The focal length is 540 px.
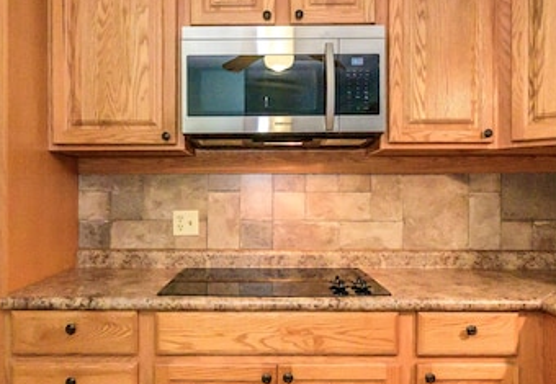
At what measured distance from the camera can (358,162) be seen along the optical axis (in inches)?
91.6

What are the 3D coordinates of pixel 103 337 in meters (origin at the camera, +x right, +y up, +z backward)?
(-0.56, -0.47, -1.71)

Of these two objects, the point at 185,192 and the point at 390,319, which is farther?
the point at 185,192

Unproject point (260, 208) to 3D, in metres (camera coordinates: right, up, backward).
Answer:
(-0.08, -0.07, -2.34)

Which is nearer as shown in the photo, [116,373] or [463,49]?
[116,373]

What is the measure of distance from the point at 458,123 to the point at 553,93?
1.06 feet

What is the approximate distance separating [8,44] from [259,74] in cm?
85

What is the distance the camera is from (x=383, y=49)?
6.60ft

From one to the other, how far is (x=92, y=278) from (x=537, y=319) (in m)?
1.58

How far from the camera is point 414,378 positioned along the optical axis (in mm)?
1740

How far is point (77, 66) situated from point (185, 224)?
30.6 inches

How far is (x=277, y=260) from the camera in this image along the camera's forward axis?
7.63 feet

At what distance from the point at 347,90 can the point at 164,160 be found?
84 centimetres

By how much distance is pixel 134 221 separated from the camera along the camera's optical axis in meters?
2.33

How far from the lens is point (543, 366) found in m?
1.74

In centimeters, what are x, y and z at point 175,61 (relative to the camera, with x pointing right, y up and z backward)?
(-39, 49, -202)

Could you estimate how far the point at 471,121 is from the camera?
2048mm

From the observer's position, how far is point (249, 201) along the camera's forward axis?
2.33 metres

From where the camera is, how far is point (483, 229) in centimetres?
236

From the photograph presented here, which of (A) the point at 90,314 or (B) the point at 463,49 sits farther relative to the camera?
(B) the point at 463,49

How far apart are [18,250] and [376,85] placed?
4.57ft
